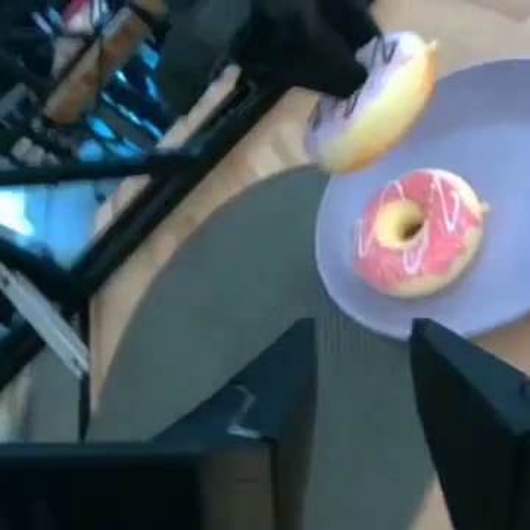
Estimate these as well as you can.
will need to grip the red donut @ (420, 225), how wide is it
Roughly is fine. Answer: Around 8 cm
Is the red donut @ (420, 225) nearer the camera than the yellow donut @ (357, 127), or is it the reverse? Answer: The yellow donut
